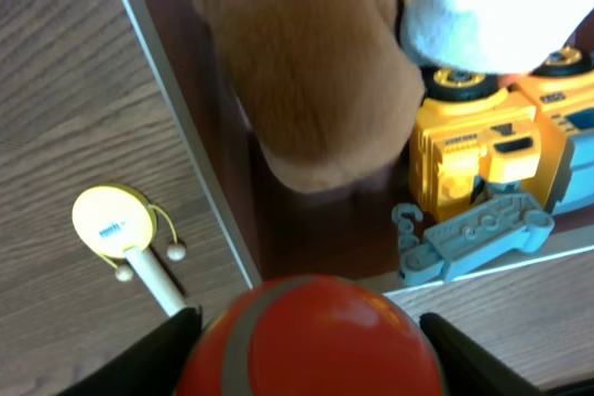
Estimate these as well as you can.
Operator: With a tolerance of 1 inch, is the gripper pointed at the grey-blue plastic toy near (475, 230)? Write 1 for yes and 0 for no.
Robot: 0
Operator: With a tolerance of 1 inch, is the gripper pointed at the brown plush near (310, 100)? Write 1 for yes and 0 for no.
Robot: 0
Operator: With a tolerance of 2 inches, is the gripper pointed at the stick near (112, 220)? Write 1 for yes and 0 for no.
Robot: 0
Operator: If the gripper were to line up with the yellow toy truck near (519, 132), would it shift left or right?
Robot: Right
